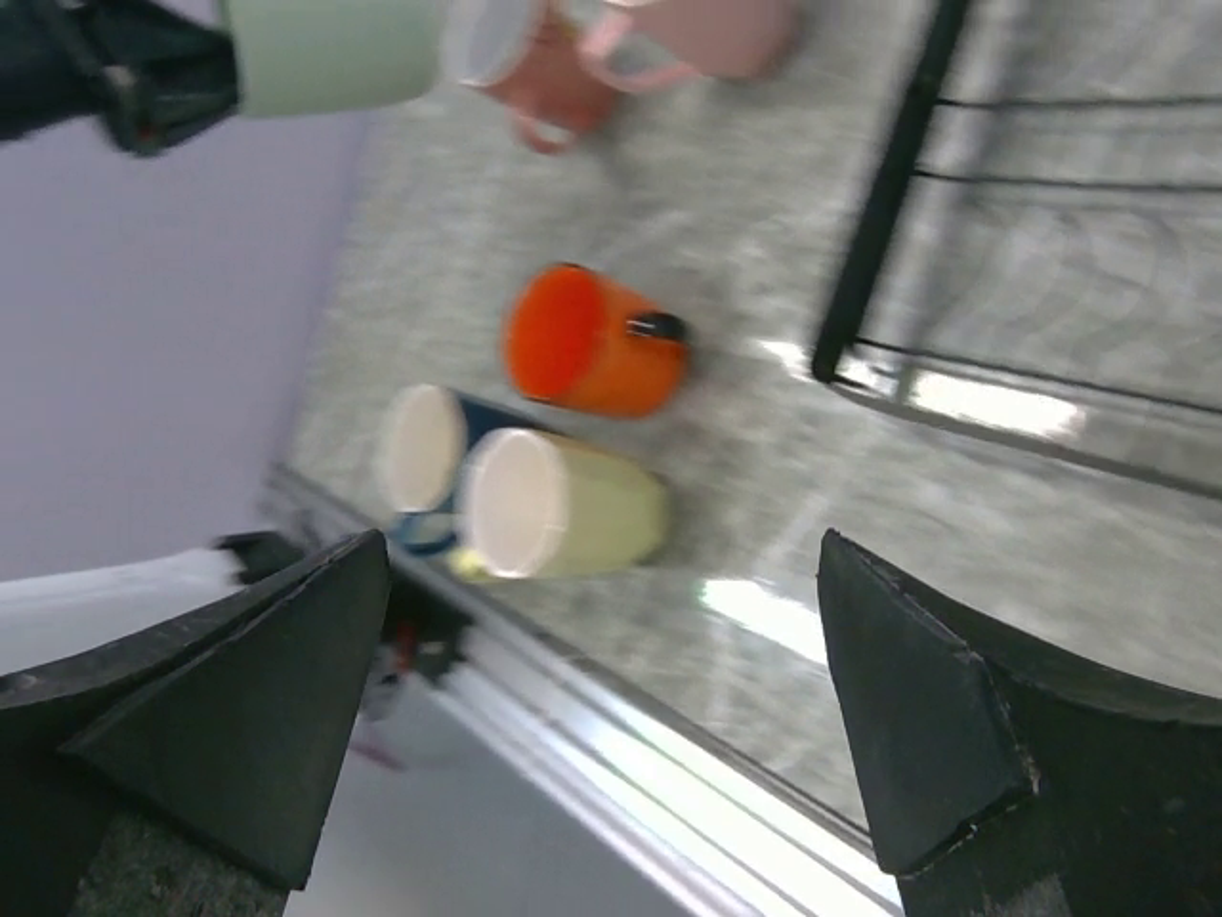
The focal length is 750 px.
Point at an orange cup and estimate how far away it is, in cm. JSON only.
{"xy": [596, 362], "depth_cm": 42.9}
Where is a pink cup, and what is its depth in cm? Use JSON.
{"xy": [732, 39], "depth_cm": 44.6}
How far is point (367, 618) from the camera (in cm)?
13.7
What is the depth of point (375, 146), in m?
0.794
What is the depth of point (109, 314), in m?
0.697
